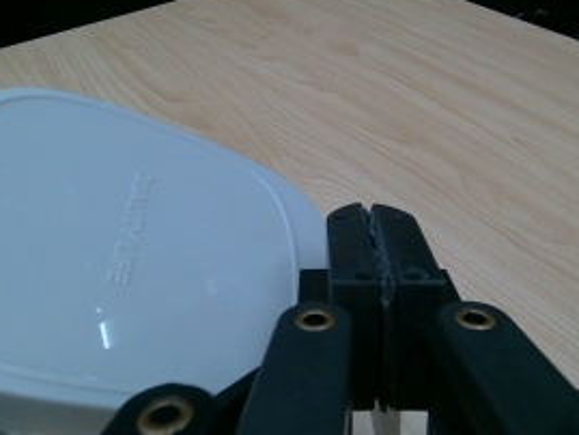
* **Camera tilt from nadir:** 46 deg
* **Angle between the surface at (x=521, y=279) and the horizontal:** 0 deg
